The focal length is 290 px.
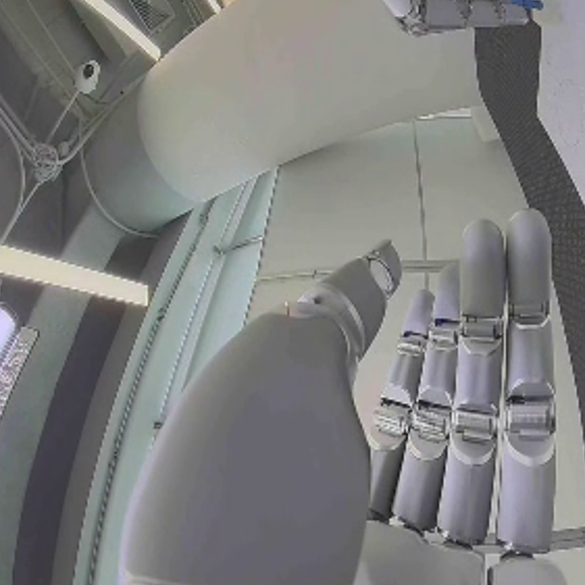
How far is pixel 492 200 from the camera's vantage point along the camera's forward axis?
1149mm

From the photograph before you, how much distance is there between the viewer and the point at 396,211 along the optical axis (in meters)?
1.358

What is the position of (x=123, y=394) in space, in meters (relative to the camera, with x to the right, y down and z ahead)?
(-0.978, 0.421, 1.449)

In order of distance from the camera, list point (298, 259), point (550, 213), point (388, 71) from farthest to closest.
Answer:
1. point (298, 259)
2. point (388, 71)
3. point (550, 213)

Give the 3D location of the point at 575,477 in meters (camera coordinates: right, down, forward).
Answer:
(0.857, 0.417, 0.500)

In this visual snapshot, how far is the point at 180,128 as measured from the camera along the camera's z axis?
1414 millimetres

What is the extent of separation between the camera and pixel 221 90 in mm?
1249

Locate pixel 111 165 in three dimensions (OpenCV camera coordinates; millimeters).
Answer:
(-1154, -677, 1614)

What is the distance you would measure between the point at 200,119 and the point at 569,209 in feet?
4.971

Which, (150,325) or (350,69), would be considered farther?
(150,325)

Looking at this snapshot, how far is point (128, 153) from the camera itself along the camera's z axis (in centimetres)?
155.3

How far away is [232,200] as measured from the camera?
234.0 cm

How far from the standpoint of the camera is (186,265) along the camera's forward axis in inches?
76.17

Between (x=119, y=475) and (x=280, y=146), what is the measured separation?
1.668 metres

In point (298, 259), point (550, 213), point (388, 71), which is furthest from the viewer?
point (298, 259)

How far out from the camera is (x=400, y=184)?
4.702 ft

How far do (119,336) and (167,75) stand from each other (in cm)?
122.0

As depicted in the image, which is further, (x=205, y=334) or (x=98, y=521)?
(x=205, y=334)

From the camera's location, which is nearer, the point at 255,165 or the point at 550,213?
the point at 550,213

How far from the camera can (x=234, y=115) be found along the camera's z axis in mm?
1330

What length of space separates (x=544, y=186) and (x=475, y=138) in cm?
140.8

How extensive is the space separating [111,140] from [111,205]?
1.199ft

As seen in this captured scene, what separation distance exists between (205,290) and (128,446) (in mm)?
974
